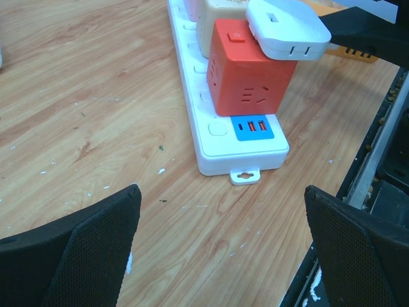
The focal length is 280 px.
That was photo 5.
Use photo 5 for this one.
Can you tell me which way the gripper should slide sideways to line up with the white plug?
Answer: Right
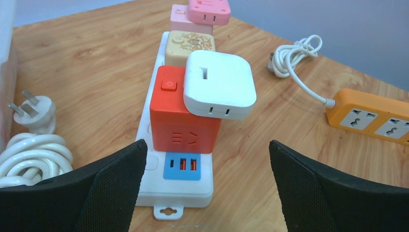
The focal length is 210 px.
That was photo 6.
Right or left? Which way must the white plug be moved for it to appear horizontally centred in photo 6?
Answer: Right
